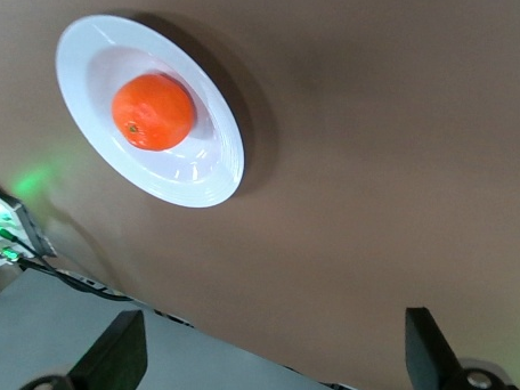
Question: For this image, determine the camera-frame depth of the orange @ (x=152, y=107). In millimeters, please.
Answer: 400 millimeters

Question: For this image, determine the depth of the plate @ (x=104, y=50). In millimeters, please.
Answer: 417 millimeters

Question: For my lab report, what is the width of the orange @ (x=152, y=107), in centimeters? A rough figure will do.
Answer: 7 centimeters

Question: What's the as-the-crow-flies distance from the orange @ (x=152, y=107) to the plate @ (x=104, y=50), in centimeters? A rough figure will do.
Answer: 8 centimeters

